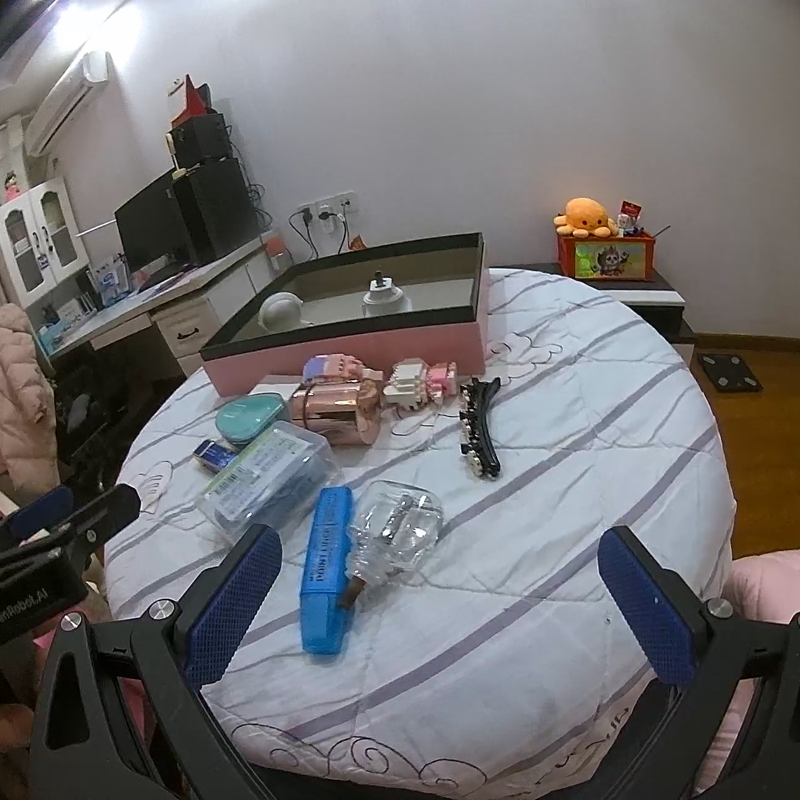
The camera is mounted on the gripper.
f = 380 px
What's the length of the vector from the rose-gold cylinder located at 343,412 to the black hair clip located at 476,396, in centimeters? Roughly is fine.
9 centimeters.
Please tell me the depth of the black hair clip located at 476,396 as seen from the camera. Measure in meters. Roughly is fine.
0.26 meters.
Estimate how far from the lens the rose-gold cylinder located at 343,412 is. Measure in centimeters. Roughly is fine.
24 centimeters.
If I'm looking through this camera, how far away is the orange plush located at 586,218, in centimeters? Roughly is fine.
101 centimeters.
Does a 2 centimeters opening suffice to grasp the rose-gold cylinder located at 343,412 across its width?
No.
